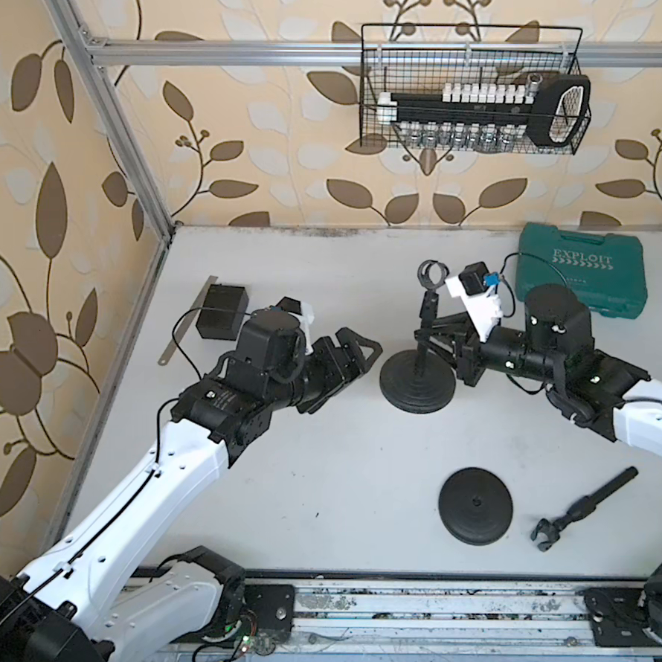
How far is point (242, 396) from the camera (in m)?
0.569
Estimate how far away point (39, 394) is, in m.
0.849
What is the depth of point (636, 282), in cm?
107.8
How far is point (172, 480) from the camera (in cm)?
48.9
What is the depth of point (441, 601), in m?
0.768
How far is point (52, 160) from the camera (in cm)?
87.5
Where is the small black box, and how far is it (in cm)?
(222, 302), 106.1 cm
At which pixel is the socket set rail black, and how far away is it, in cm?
(460, 115), 86.0 cm
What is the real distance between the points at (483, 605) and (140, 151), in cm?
102.2
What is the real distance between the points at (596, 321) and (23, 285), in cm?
97.9
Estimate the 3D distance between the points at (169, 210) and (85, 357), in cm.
40.1
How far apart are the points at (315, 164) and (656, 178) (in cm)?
72.0
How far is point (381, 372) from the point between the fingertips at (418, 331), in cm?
9.9
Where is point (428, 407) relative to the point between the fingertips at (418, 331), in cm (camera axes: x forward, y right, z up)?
0.7, 1.5, -10.6
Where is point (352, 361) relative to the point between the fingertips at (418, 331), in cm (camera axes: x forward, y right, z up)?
-6.0, -8.6, -3.3
